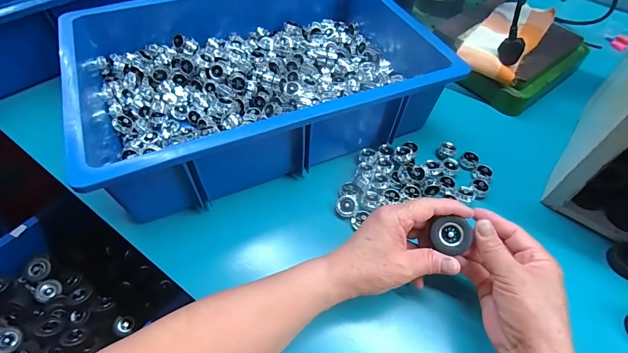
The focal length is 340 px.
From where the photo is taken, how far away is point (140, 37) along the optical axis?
0.529 metres

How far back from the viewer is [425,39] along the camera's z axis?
0.462 m

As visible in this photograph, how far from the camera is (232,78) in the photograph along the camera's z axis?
0.477 metres

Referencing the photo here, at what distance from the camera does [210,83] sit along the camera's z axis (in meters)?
0.487

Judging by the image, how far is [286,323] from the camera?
0.953ft

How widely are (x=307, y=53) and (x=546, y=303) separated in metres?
0.439

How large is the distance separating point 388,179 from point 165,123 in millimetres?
306

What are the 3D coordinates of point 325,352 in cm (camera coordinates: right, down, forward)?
(1.1, 16.7, 31.8)

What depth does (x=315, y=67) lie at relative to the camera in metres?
0.524

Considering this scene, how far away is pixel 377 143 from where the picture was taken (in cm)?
46.9

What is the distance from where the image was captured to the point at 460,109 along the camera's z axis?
62.9cm

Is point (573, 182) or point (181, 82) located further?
point (181, 82)

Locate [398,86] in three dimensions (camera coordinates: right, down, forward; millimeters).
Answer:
(98, -105, 391)

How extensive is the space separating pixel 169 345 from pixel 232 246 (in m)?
0.250

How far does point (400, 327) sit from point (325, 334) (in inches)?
2.99

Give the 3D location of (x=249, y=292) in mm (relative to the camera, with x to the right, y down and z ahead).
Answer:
(-56, 101, 292)

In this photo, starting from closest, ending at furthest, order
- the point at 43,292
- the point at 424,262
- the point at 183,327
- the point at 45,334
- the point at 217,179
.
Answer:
the point at 183,327
the point at 424,262
the point at 217,179
the point at 45,334
the point at 43,292

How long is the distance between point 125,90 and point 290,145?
258mm

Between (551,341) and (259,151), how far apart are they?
0.303m

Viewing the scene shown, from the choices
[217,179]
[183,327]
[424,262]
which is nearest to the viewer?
[183,327]

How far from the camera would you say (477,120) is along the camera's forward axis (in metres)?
0.618

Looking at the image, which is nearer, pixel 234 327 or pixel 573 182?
pixel 234 327

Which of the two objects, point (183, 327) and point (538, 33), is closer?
point (183, 327)
